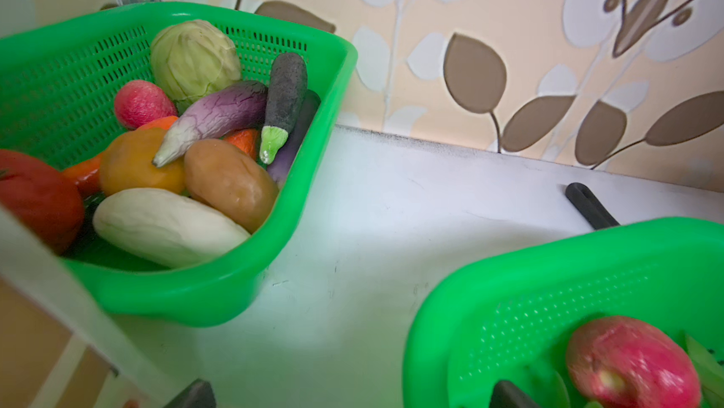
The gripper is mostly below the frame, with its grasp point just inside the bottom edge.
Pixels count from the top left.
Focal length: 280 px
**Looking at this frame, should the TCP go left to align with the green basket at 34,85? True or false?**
true

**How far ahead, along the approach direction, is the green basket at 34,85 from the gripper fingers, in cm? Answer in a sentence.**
Along the gripper's pointing direction, the green basket at 34,85 lies ahead of the fingertips by 19.7 cm.

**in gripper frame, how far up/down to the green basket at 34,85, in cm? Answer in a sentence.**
The up/down offset of the green basket at 34,85 from the tool axis, in the gripper frame, is 8.7 cm up.

